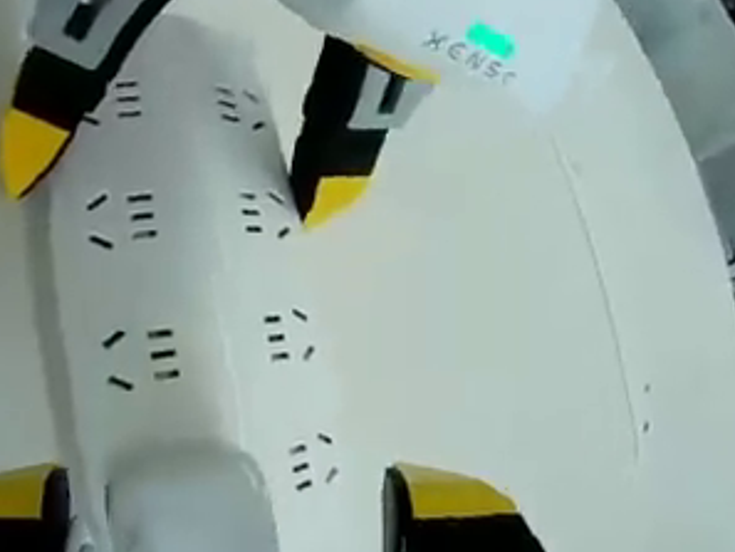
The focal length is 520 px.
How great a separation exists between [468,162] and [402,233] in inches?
3.47

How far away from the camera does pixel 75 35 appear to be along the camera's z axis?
0.346 ft

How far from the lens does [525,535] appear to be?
0.086m

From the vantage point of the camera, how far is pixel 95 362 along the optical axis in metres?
0.140

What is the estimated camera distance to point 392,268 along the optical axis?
0.252 m

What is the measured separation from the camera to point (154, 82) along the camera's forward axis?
16.6 cm

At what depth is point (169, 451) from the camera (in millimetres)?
137

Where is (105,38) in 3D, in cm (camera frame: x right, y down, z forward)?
(-6.3, -6.0, 10.9)

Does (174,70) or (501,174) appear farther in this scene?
(501,174)

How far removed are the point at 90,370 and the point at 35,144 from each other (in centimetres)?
7.2

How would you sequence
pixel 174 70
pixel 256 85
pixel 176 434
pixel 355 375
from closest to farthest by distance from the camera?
pixel 176 434, pixel 174 70, pixel 256 85, pixel 355 375

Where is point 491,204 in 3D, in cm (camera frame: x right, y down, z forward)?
(7.9, -4.3, 32.1)

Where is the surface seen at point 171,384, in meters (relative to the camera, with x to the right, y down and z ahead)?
(-0.056, 0.033, 0.144)

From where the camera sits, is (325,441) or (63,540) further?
(325,441)

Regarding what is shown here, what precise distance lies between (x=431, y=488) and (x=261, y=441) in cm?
7.5

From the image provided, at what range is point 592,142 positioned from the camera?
1.543ft

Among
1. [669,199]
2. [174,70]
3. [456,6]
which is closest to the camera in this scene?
[456,6]

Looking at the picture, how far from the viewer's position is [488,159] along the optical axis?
0.335m

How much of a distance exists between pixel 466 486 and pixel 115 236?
123 millimetres

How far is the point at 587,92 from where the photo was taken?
512 mm

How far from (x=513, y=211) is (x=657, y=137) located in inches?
19.17

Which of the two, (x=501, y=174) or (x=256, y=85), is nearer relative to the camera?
(x=256, y=85)

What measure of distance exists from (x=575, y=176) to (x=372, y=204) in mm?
243
